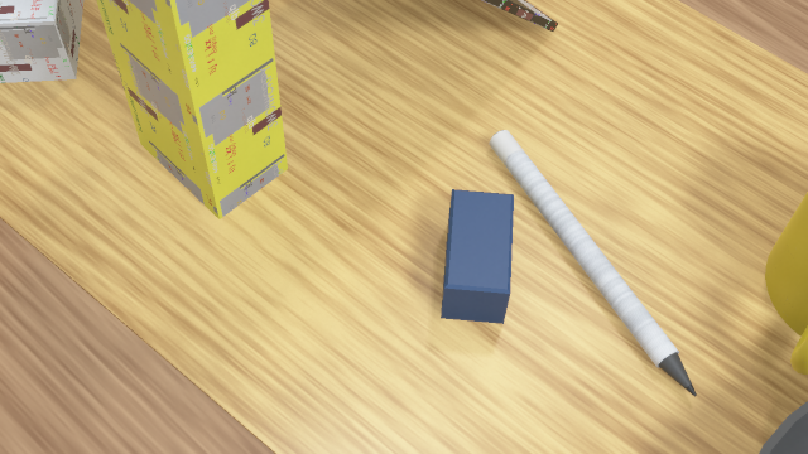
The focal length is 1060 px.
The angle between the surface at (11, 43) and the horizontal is 90°.
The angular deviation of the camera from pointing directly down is 32°.
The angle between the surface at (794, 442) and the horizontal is 67°.
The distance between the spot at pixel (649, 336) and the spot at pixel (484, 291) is 2.8 inches.
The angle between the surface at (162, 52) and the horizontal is 90°.
